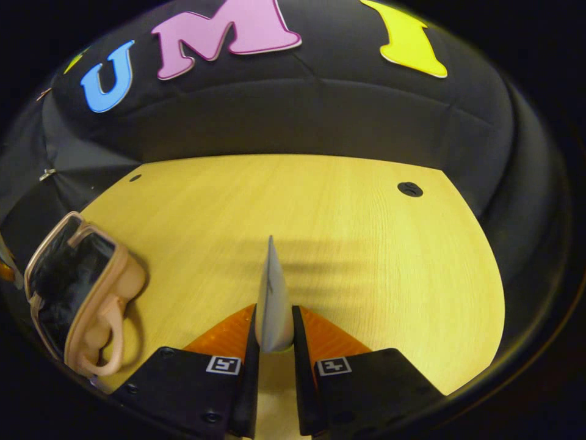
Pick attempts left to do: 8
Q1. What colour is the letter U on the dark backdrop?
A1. Light blue.

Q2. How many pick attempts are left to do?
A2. There are 8 pick attempts left to do.

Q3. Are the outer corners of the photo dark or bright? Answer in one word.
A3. Dark

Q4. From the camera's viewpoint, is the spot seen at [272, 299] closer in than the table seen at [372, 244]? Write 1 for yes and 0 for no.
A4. 1

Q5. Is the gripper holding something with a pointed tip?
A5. Yes, it is.

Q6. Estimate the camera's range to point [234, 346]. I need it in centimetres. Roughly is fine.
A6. The camera is separated from point [234, 346] by 8 cm.

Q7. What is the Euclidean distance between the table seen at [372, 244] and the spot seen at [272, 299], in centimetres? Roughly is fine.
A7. The direct distance between the table seen at [372, 244] and the spot seen at [272, 299] works out to 19 cm.

